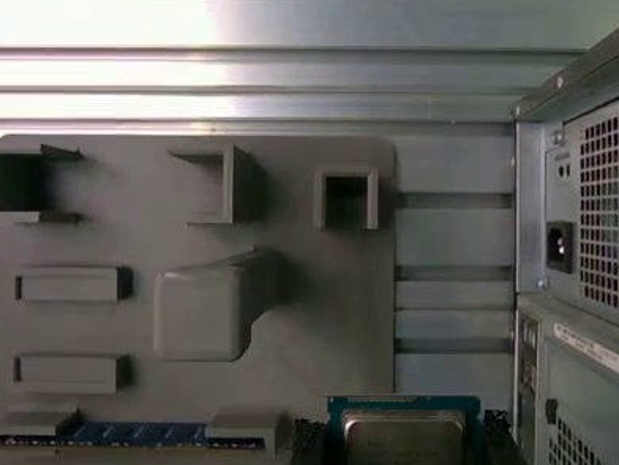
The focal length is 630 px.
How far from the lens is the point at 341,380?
13.40 inches

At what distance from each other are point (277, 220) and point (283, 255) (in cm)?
1.9

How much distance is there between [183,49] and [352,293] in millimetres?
164

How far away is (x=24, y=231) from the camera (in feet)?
1.159

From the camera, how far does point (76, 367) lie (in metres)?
0.341

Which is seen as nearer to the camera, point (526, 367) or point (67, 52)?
point (526, 367)

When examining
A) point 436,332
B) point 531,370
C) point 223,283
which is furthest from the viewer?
point 436,332

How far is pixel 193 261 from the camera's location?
13.58 inches

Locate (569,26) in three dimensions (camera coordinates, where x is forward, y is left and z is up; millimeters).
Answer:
(329, -144, 115)

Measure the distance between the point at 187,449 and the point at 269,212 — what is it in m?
0.134

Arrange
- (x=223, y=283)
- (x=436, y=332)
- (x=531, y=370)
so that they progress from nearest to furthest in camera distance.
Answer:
(x=223, y=283) < (x=531, y=370) < (x=436, y=332)

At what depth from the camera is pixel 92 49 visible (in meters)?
0.355

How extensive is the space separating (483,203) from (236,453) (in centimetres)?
19.0

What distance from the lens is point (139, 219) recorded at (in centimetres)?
34.7

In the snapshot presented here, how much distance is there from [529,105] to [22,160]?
26.3cm

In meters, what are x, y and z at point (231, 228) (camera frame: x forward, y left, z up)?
(0.343, 0.042, 0.002)

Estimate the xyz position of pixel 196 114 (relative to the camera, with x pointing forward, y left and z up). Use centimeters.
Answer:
(35.0, 6.2, 6.5)

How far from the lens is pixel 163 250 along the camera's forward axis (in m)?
0.346

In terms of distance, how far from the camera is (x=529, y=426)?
298 millimetres

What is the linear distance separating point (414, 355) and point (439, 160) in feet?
0.353

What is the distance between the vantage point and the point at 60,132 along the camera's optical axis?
1.173 ft

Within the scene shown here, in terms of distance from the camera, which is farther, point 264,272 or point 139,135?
point 139,135

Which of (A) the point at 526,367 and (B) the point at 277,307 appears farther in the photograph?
(B) the point at 277,307
